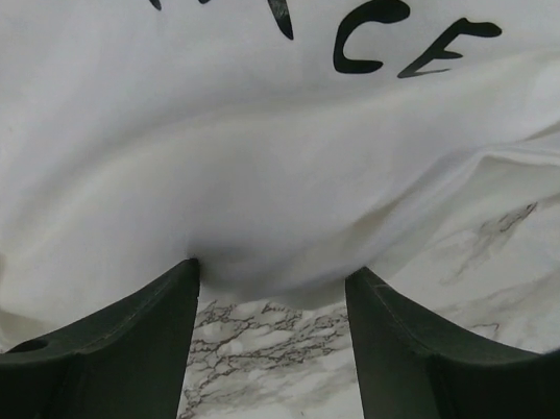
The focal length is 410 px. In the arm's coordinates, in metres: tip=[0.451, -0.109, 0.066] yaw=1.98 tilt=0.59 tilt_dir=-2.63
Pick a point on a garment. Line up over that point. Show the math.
Garment: at (289, 127)
Spot straight below the gripper: (275, 254)
Offset right in the image ≈ 0.006 m
Offset up in the image ≈ 0.050 m
Image right, in the arm's axes = (cos(yaw), sin(yaw)) = (cos(1.98), sin(1.98)) = (-0.398, 0.917)
Image up, in the arm's axes = (-sin(yaw), cos(yaw)) = (-0.917, -0.398)
Move = offset right × image right + offset up × image up = 0.006 × (-0.398, 0.917) + 0.050 × (-0.917, -0.398) = (-0.048, -0.014) m
Goal = tip + move = (0.451, -0.109) + (-0.048, -0.014) = (0.403, -0.123) m
Length of the move = √((-0.048)² + (-0.014)²) = 0.050 m
Lined up already (within 0.02 m)? 0.050 ≥ 0.02, so no
